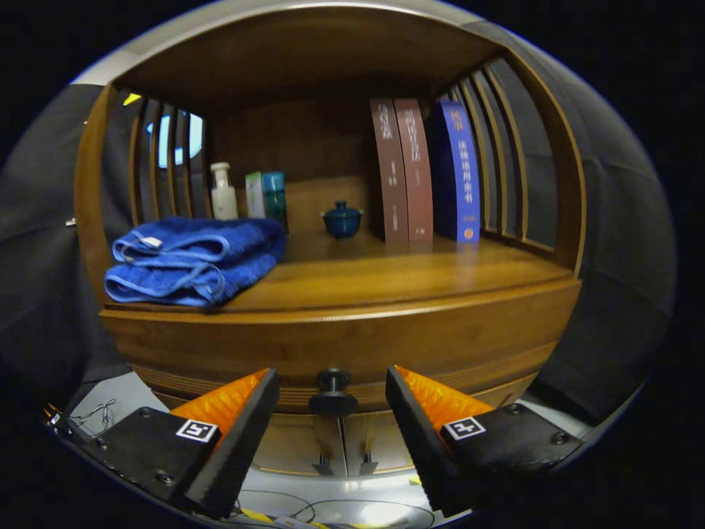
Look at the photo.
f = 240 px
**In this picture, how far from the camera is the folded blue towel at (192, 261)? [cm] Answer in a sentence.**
It's 17.2 centimetres away.

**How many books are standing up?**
There are three books standing up.

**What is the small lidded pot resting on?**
It is resting on the wooden shelf surface above the drawer.

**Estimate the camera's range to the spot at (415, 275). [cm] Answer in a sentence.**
The depth is 21.7 centimetres.

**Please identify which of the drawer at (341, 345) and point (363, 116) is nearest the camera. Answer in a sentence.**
The drawer at (341, 345) is in front.

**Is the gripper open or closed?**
It is open.

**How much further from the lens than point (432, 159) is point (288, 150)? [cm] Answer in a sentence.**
That's about 8.6 centimetres.

